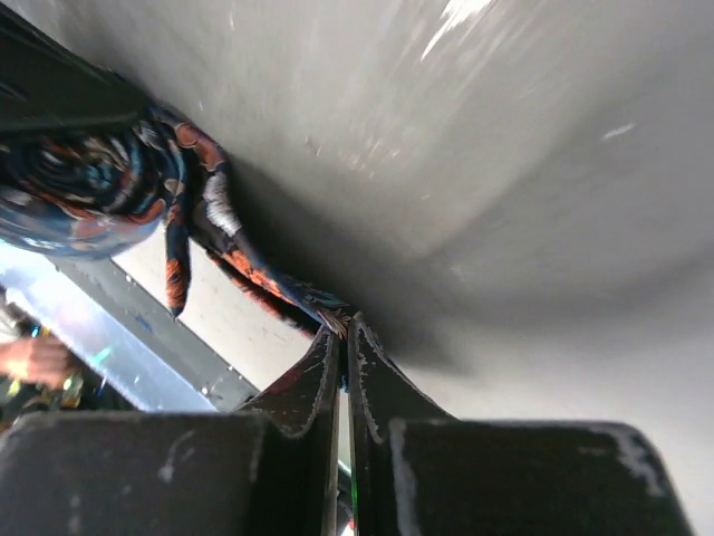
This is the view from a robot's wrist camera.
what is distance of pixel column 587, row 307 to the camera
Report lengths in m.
Roughly 0.116 m from the viewpoint.
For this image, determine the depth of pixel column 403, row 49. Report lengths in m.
About 0.098 m.
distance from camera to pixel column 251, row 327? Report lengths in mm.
255 mm from the camera.
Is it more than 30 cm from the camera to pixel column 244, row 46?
No.
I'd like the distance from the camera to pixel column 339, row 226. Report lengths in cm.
It's 15.1 cm away.
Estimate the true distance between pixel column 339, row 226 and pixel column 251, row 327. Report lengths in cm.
roughly 12.7 cm
